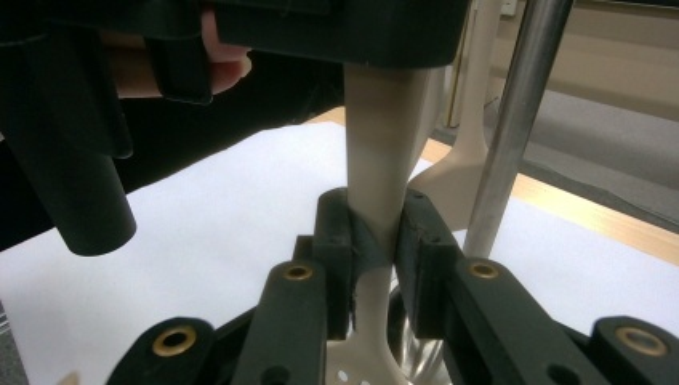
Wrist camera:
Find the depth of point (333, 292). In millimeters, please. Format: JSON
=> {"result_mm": 79}
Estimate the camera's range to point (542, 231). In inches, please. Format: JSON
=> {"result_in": 16.1}
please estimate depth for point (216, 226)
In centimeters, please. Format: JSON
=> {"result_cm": 42.8}
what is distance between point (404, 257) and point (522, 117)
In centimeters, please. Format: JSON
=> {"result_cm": 12.6}
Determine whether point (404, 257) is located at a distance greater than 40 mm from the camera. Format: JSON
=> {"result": true}
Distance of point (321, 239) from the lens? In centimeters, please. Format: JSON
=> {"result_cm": 7.9}
